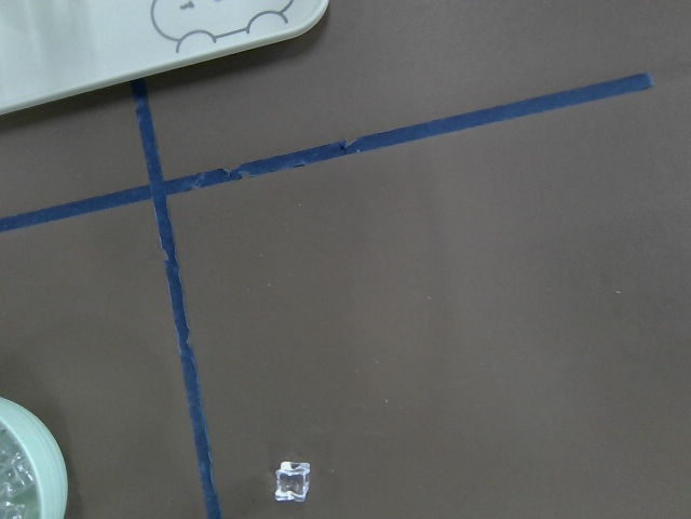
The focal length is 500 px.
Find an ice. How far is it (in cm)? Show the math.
Location: (294, 475)
Endpoints: (276, 481), (309, 481)
Size in the image = 309 - 276 = 33 px
Real size ≈ 2.1 cm
Depth = focal length × real size / size in the image = 500 × 2.1 / 33 = 31.8 cm
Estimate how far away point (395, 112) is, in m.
0.33
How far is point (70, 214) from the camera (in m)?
0.34
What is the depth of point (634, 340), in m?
0.31
